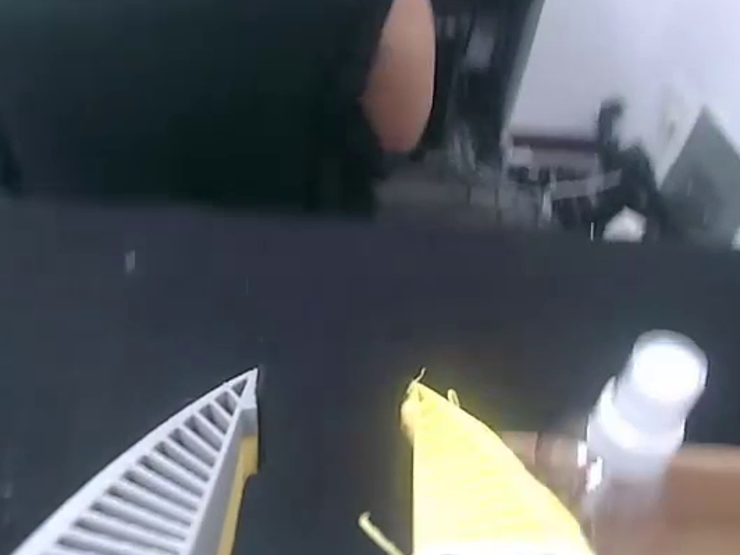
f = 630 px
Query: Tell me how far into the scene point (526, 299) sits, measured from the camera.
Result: I'd estimate 14.4 inches.
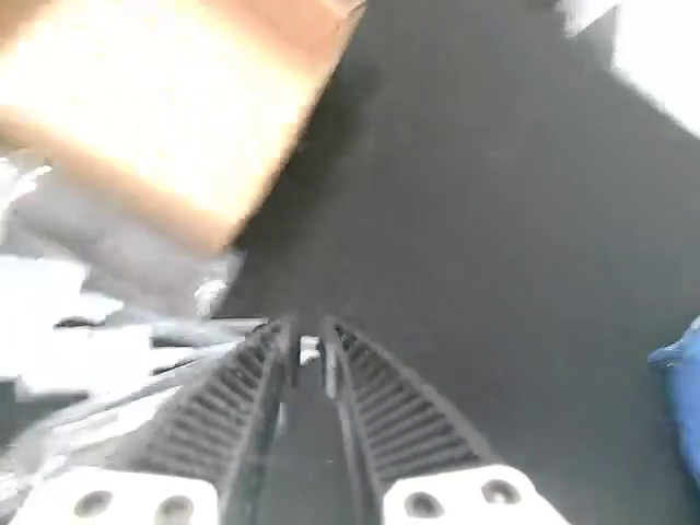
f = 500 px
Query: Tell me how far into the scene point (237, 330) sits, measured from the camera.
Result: I'd estimate 9.3 inches.
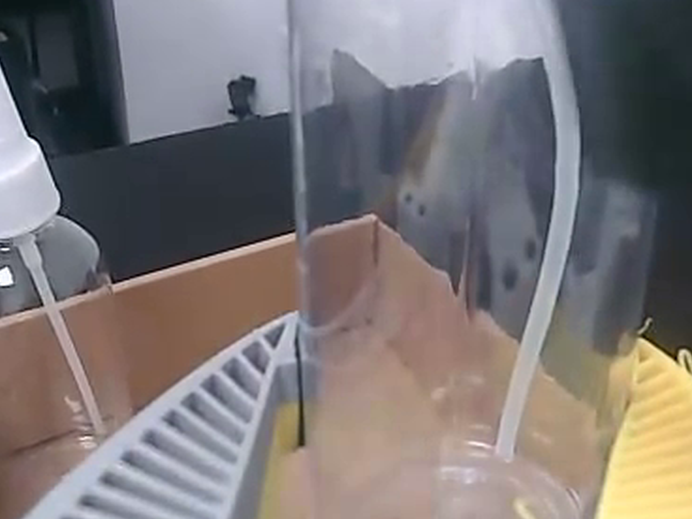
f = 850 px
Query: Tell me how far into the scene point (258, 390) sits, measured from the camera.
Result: I'd estimate 4.5 inches.
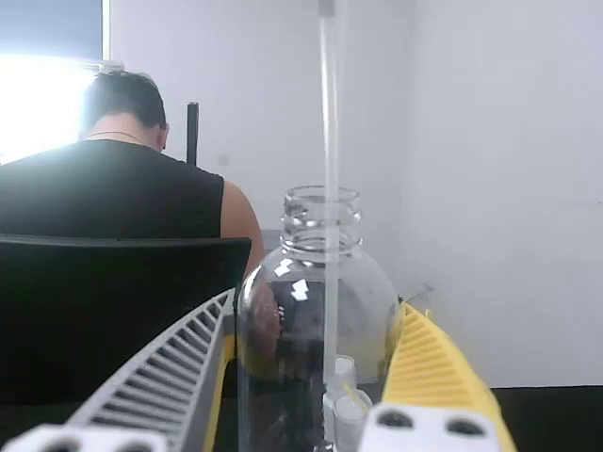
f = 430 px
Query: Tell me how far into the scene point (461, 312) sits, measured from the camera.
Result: I'd estimate 57.3 inches.
